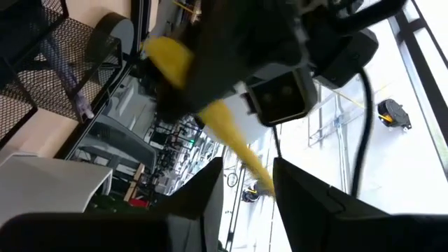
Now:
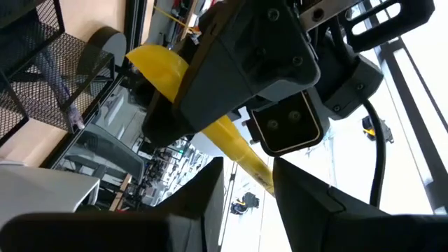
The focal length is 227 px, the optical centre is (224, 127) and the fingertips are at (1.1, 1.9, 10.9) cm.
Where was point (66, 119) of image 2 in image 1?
[74, 108]
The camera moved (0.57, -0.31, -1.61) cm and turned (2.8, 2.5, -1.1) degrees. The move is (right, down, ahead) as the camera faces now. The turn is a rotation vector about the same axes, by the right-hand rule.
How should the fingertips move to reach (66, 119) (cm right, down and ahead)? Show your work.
Match in image 1: (74, 108)
Lens distortion: small
Corrected for the turn = (74, 108) rotated by (-2.8, -2.5, 1.1) degrees = (60, 116)
Parallax in x = 60 - 66 = -6 px, too small to triangulate
Estimated depth ≈ 24.8 cm
Right of the camera ≈ -17.6 cm
Down from the camera ≈ -0.9 cm
From the fingertips = (right, down, depth) - fingertips = (-17.6, -0.9, 24.8) - (1.1, 1.9, 10.9) = (-18.7, -2.8, 13.9) cm
Between the fingers? no
